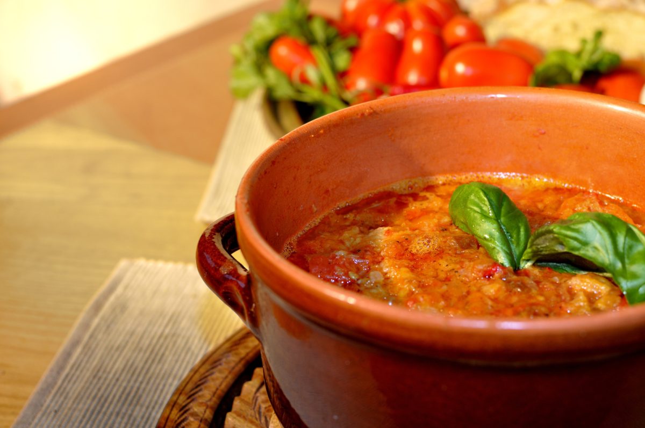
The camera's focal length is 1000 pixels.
point (127, 367) camera range (inches) ... 19.4
est. distance the green herb garnish seen at (574, 64) to the basil sprig seen at (491, 221) (inches) ... 12.6
spatial distance the pot handle seen at (226, 269) to the ripe tomato seen at (483, 67) (inches) ... 15.3
range to the green herb garnish seen at (574, 64) (inches) ... 26.9
